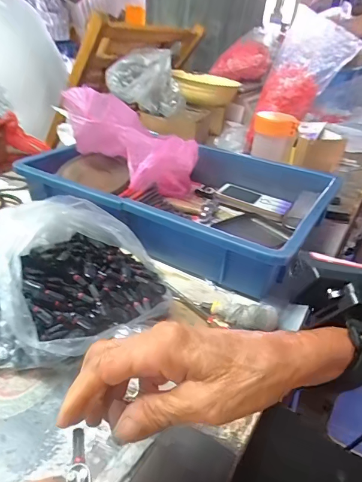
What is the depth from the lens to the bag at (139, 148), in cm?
58.3
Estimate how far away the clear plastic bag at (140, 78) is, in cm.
87.4
